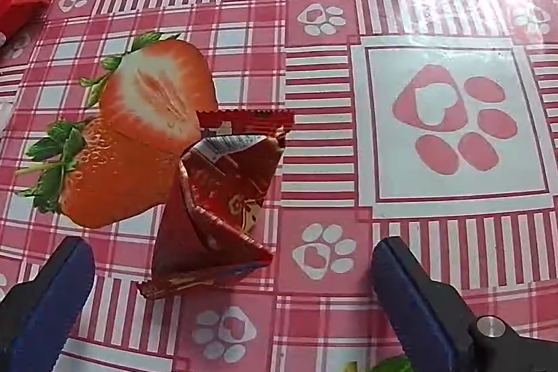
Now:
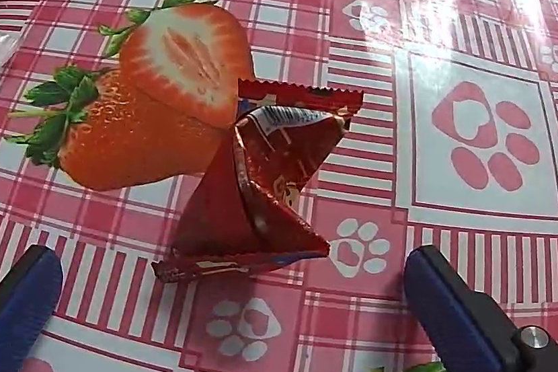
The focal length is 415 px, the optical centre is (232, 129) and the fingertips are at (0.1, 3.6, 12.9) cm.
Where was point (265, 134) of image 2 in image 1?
[212, 162]
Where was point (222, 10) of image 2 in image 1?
[185, 43]
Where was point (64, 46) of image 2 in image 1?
[53, 103]
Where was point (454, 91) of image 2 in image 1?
[416, 77]
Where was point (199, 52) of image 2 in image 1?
[166, 88]
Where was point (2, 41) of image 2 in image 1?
out of view
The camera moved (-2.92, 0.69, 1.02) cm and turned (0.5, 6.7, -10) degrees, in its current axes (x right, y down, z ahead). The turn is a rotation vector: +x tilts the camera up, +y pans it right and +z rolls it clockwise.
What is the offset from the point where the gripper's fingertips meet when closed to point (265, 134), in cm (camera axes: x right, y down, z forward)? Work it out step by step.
In image 1: (212, 162)
Lens distortion: small
With the camera's turn undone = (212, 162) rotated by (-0.5, -6.7, 10) degrees = (157, 158)
Parallax in x = 157 - 265 = -108 px
Pixels from centre = 157 - 232 = -75 px
Depth = (focal length * move right - pixels from centre * move ahead) / parallax = (415 * (-2.92) - (-75) * 1.02) / (-108) = (-1211.8 - (-76.5)) / (-108) = -1135.3 / (-108) = 10.5 cm
Right of the camera = (x - centre x) * depth / focal length = (265 - 232) * 10.5 / 415 = 0.8 cm
Down from the camera = (y - centre y) * depth / focal length = (134 - 129) * 10.5 / 415 = 0.1 cm
From the fingertips = (right, down, depth) - fingertips = (0.8, 0.1, 10.5) - (0.1, 3.6, 12.9) = (0.7, -3.5, -2.4) cm
If I closed now, would that point be between the fingertips? no
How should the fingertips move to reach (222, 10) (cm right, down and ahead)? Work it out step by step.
In image 1: (185, 43)
Lens distortion: small
With the camera's turn undone = (185, 43) rotated by (-0.5, -6.7, 10) degrees = (151, 34)
Parallax in x = 151 - 222 = -71 px
Pixels from centre = 151 - 232 = -81 px
Depth = (focal length * move right - pixels from centre * move ahead) / parallax = (415 * (-2.92) - (-81) * 1.02) / (-71) = (-1211.8 - (-82.62)) / (-71) = -1129.18 / (-71) = 15.9 cm
Right of the camera = (x - centre x) * depth / focal length = (222 - 232) * 15.9 / 415 = -0.4 cm
Down from the camera = (y - centre y) * depth / focal length = (10 - 129) * 15.9 / 415 = -4.6 cm
From the fingertips = (right, down, depth) - fingertips = (-0.4, -4.6, 15.9) - (0.1, 3.6, 12.9) = (-0.5, -8.2, 3.0) cm
If I closed now, would that point be between the fingertips? no
